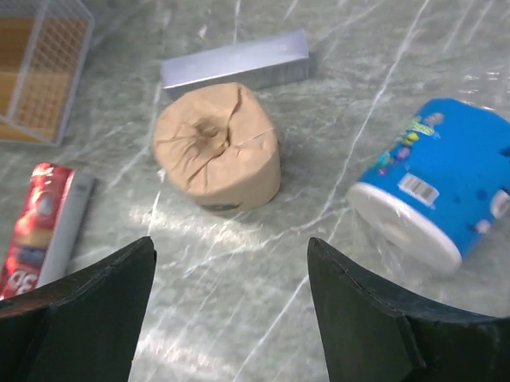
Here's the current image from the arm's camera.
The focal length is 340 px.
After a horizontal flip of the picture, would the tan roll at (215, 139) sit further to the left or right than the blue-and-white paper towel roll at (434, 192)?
Right
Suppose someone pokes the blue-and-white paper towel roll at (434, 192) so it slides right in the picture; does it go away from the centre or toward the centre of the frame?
Away from the centre
